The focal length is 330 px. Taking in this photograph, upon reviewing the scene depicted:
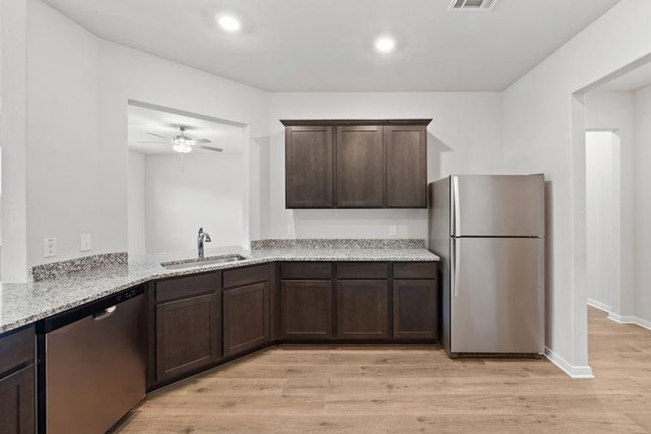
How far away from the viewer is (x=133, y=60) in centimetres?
294

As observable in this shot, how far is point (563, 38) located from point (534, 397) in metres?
2.81

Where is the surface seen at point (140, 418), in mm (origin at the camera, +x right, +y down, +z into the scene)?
(-1212, 1325, 2304)

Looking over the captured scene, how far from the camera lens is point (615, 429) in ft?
6.58

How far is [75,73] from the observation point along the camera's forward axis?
2.56 meters

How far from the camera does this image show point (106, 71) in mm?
2814

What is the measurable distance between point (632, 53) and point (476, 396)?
2553 mm

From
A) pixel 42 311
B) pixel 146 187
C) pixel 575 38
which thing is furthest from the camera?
pixel 146 187

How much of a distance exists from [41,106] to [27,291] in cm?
120

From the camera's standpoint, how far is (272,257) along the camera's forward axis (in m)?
3.28

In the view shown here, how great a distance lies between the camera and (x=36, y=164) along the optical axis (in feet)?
7.47

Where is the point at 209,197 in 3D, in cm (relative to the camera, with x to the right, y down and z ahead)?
(-263, -45, 777)

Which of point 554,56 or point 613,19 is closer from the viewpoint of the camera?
point 613,19

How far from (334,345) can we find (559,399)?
1898 millimetres

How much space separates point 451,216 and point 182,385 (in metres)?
2.62

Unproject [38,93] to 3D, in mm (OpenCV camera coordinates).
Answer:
(-1868, -808, 2276)

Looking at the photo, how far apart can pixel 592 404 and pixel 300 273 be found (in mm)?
2494

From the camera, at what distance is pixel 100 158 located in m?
2.78

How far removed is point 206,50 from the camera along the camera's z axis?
2936mm

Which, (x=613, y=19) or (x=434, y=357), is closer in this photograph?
(x=613, y=19)

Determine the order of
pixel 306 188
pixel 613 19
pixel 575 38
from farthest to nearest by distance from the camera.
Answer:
pixel 306 188, pixel 575 38, pixel 613 19

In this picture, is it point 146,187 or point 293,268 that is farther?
point 146,187

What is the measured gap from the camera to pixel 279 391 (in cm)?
257
